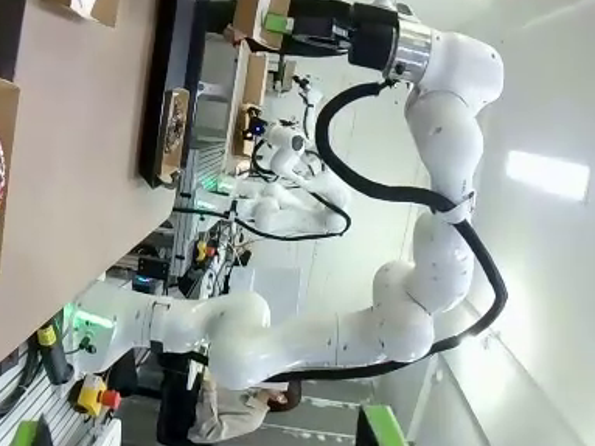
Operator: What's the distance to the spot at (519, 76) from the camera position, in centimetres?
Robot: Estimated at 315.6 centimetres.
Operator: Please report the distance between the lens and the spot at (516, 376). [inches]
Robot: It's roughly 114.9 inches from the lens.
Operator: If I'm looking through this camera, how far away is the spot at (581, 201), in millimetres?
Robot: 2499 millimetres or so.
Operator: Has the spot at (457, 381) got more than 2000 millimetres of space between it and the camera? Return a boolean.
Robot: true
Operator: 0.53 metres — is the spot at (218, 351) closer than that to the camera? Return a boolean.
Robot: false
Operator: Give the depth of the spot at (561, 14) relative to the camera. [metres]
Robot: That's 2.652 metres.
